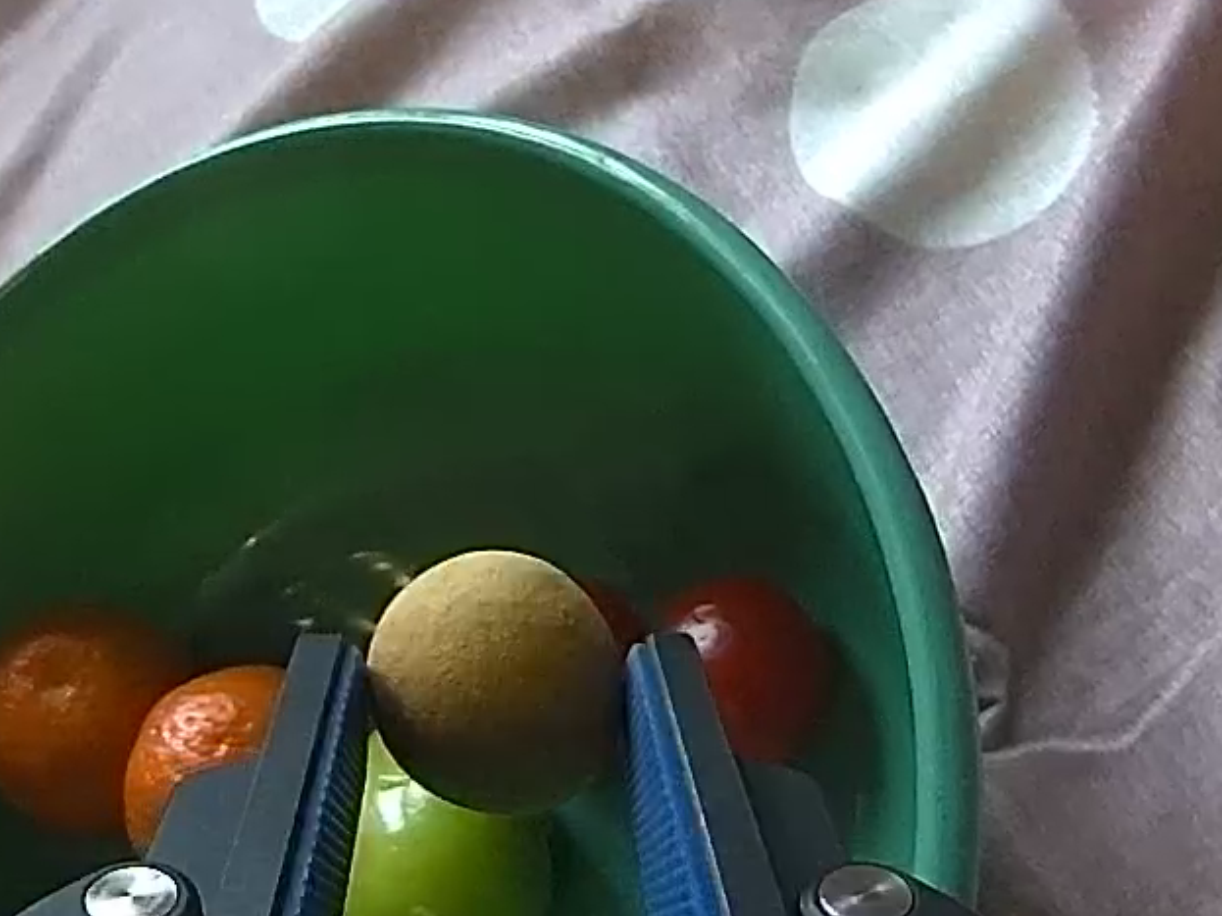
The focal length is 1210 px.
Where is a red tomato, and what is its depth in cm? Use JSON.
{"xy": [760, 656], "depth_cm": 16.6}
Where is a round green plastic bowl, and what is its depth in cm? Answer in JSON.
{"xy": [334, 354], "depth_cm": 21.0}
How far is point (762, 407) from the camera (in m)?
0.154
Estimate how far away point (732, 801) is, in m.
0.089
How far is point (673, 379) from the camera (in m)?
0.173
